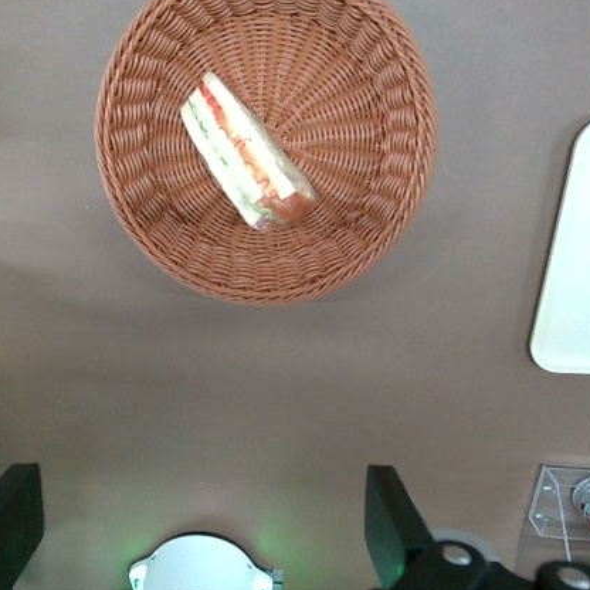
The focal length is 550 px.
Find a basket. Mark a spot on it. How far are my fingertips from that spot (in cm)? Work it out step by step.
Where the fingertips would meet: pixel (208, 472), depth ≈ 16.3 cm
Basket: pixel (299, 40), depth ≈ 48.4 cm
Forward = object depth - fingertip depth = 48.4 - 16.3 = 32.1 cm
Right of the fingertips ≈ 5.7 cm
Down from the fingertips ≈ -27.9 cm
Total distance = sqrt(forward^2 + right^2 + down^2) = sqrt(32.1^2 + 5.7^2 + (-27.9)^2) = 42.9 cm
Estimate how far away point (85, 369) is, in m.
0.628
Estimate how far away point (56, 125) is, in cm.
53.2
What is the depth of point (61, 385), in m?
0.637
